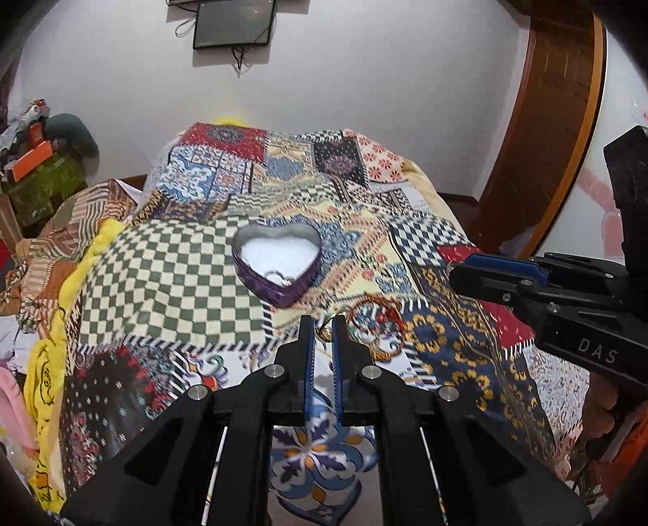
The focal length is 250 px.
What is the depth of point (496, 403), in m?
0.14
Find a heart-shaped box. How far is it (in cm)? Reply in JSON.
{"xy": [282, 296], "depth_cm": 24.1}
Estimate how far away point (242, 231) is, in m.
0.28
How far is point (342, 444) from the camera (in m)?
0.12
